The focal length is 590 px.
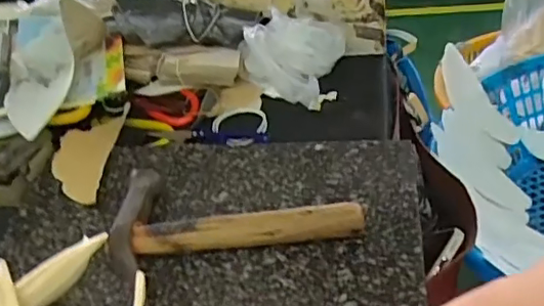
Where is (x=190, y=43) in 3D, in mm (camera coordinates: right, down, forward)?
(-88, -119, 642)

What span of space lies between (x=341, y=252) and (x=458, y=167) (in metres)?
0.375

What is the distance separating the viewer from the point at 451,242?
1.662 ft

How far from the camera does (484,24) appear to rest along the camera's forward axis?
6.602 feet

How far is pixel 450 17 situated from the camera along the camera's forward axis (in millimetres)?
1943

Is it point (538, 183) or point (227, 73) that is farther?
point (538, 183)

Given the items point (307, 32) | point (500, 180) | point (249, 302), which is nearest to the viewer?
point (249, 302)

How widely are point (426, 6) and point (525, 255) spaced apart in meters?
1.376

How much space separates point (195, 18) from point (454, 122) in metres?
0.373

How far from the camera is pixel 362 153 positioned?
0.520 metres

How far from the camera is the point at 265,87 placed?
62.6 cm

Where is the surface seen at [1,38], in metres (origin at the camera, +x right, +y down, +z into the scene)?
(-0.278, -0.118, 0.624)

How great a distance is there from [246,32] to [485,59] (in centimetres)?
81.6

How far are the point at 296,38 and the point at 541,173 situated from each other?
447mm

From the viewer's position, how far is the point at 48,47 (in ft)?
2.081

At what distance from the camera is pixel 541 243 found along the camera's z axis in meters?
0.746

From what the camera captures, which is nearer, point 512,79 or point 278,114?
point 278,114

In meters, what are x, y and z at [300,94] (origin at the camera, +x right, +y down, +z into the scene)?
(0.027, -0.055, 0.555)

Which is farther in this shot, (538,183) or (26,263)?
(538,183)

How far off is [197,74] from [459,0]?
1482 millimetres

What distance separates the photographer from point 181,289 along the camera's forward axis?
0.442m

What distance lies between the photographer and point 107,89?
0.582m

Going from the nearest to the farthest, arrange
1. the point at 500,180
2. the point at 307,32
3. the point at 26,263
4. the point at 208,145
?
the point at 26,263
the point at 208,145
the point at 307,32
the point at 500,180
